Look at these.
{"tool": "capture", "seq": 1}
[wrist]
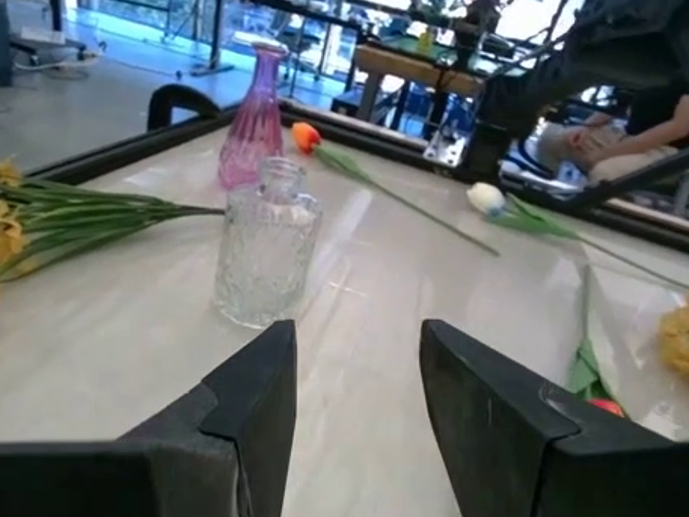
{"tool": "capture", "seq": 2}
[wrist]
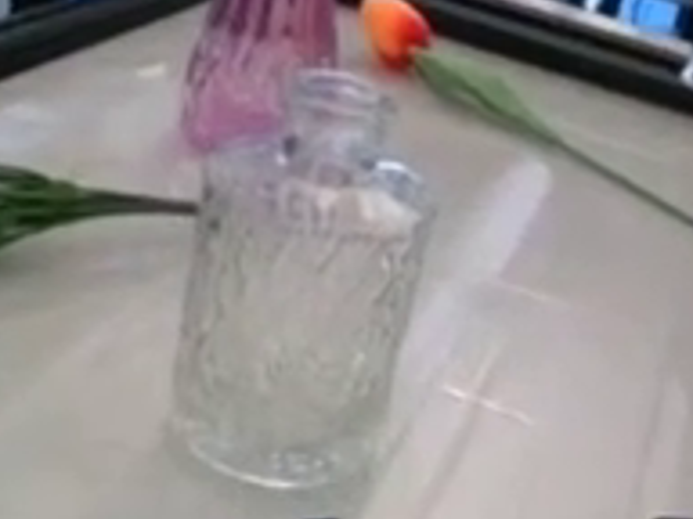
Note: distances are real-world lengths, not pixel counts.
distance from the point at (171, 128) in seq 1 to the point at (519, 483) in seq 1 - 23.7 inches.
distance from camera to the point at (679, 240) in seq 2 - 21.4 inches.
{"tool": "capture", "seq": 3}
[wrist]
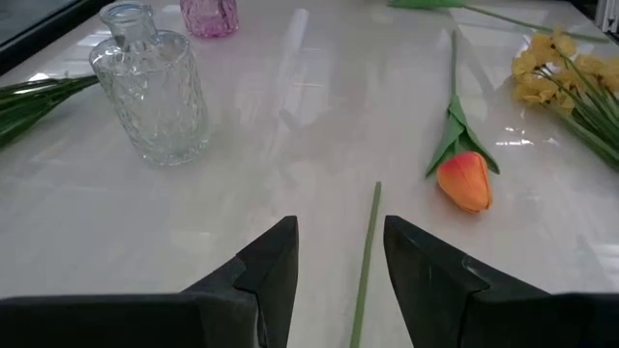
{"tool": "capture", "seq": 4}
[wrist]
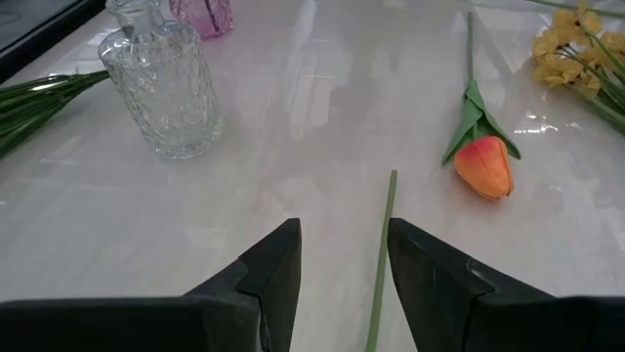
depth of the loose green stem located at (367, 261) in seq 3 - 7.9 inches.
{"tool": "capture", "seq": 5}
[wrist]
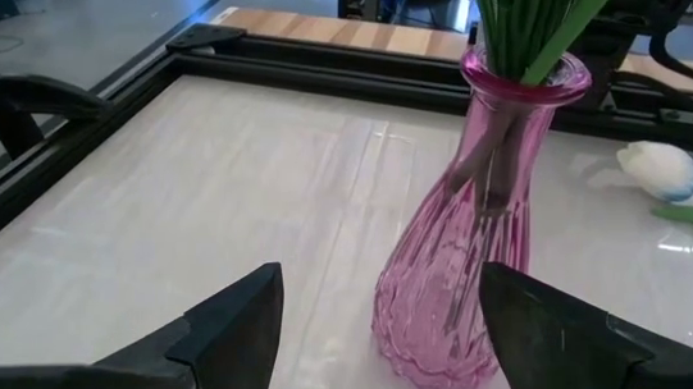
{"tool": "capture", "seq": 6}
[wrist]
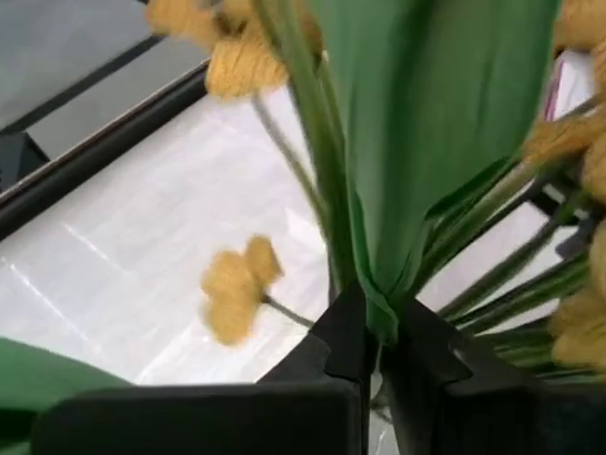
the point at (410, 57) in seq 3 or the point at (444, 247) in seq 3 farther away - The point at (410, 57) in seq 3.
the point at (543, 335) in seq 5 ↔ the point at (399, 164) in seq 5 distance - 9.4 inches.
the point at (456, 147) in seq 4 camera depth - 9.9 inches.
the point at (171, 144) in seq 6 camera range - 15.5 inches.
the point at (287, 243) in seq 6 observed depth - 13.0 inches.
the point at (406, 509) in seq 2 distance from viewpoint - 13.0 inches.
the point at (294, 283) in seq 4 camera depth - 3.5 inches.
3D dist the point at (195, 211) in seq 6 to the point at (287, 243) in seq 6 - 3.3 inches.
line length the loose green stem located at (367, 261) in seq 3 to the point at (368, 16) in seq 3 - 15.7 inches.
